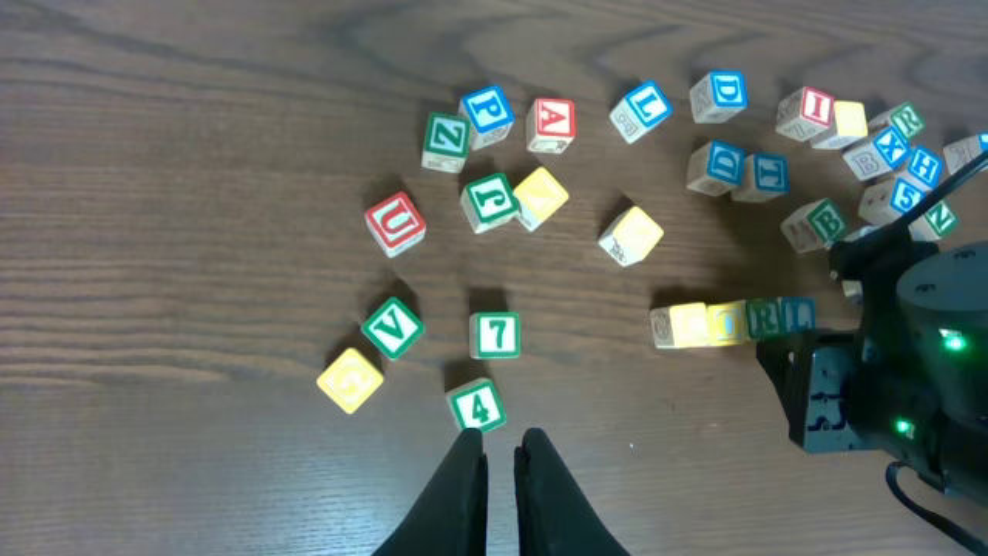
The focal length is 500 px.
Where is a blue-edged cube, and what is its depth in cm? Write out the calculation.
Location: (642, 108)
Opposite edges: (629, 95), (652, 128)
Size in pixels = √((652 − 629)² + (128 − 95)²) = 40 px
True size ≈ 3.1 cm
Distance from the camera = focal length × true size ÷ size in pixels = 500 × 3.1 ÷ 40 = 38.8 cm
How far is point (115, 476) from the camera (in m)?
0.306
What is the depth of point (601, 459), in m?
0.367
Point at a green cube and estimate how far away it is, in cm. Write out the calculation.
Location: (392, 329)
Opposite edges: (376, 312), (410, 346)
Size in pixels = √((410 − 376)² + (346 − 312)²) = 48 px
True size ≈ 3.1 cm
Distance from the camera = focal length × true size ÷ size in pixels = 500 × 3.1 ÷ 48 = 32.3 cm
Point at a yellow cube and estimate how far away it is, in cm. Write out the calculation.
Location: (351, 379)
Opposite edges: (332, 398), (369, 361)
Size in pixels = √((369 − 332)² + (398 − 361)²) = 52 px
True size ≈ 3.2 cm
Distance from the camera = focal length × true size ÷ size in pixels = 500 × 3.2 ÷ 52 = 30.8 cm
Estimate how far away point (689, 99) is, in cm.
42.6
